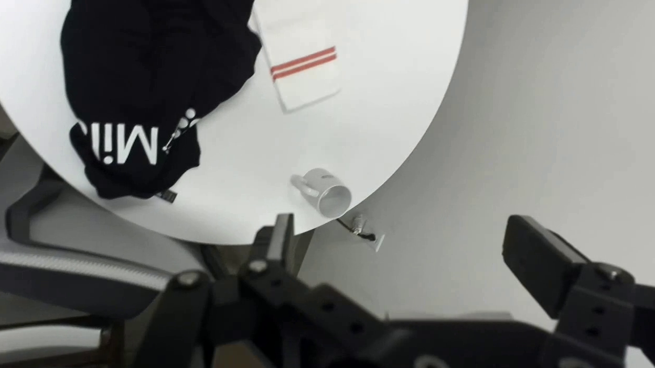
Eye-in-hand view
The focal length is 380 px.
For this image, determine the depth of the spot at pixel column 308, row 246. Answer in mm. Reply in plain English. The distance between the lens and the spot at pixel column 308, row 246 is 1666 mm.
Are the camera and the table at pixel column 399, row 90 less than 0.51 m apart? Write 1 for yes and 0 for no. 0
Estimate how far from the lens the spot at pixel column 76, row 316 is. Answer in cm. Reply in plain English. Along the camera's viewing axis, the spot at pixel column 76, row 316 is 111.0 cm out.
